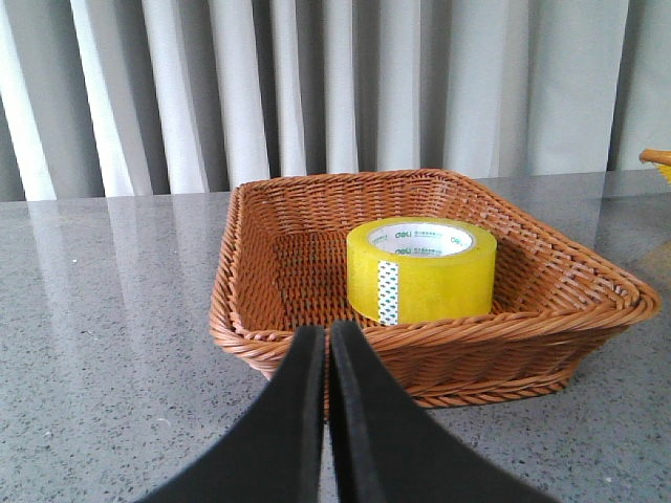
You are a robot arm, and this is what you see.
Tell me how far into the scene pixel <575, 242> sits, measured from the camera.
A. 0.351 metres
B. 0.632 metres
A. 0.351 metres
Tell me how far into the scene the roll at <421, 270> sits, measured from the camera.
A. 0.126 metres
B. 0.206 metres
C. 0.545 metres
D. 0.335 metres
D. 0.335 metres
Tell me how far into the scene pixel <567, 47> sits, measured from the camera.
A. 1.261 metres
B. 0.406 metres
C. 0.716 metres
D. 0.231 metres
C. 0.716 metres
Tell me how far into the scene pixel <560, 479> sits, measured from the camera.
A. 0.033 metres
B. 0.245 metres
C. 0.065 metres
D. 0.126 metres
B. 0.245 metres
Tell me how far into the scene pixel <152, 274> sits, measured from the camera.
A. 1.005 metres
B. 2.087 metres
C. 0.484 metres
C. 0.484 metres
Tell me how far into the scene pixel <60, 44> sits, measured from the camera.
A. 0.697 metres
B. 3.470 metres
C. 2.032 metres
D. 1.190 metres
A. 0.697 metres
